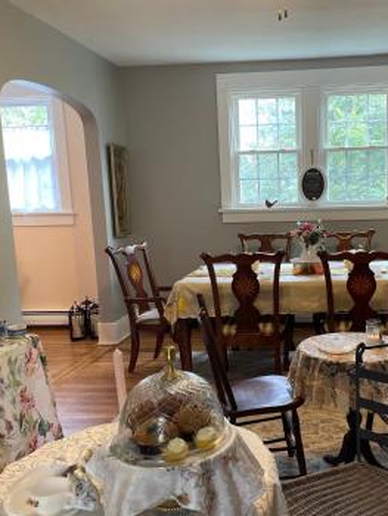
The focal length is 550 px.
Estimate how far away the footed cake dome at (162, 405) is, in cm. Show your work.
Edge pixels: (203, 377), (124, 461)
Real span ≈ 26.0 cm
Span in pixels = sqrt((203 - 124)^2 + (461 - 377)^2) = 115 px
Depth = focal length * real span / span in pixels = 550 * 26.0 / 115 = 124.3 cm
